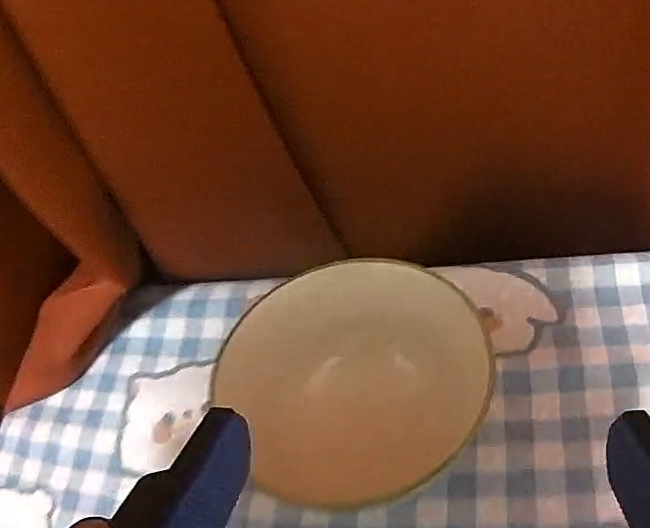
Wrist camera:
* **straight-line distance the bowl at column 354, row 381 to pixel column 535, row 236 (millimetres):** 142
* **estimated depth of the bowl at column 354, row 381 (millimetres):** 273
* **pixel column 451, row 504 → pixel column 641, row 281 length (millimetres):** 174
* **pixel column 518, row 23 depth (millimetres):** 214
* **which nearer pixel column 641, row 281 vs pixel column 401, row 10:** pixel column 401, row 10
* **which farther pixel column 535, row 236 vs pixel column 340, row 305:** pixel column 535, row 236
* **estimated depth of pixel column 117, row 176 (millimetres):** 287
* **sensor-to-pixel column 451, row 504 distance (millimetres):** 248
